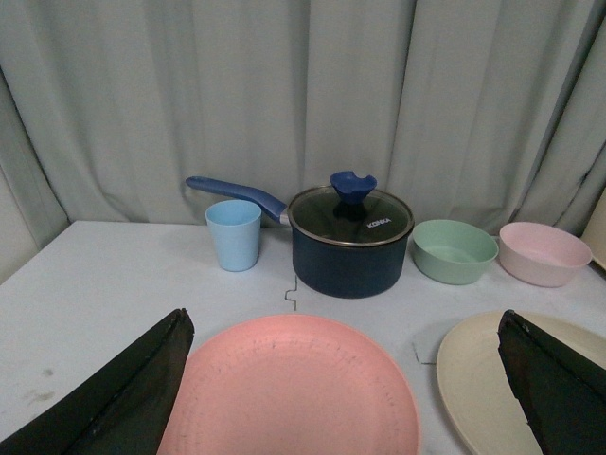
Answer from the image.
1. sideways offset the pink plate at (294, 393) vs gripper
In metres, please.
0.017 m left.
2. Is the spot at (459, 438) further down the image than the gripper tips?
Yes.
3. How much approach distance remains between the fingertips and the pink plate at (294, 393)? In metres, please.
0.166 m.
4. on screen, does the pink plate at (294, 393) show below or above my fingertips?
Below.
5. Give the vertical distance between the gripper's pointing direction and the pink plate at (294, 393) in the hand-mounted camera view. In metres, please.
0.254 m down.
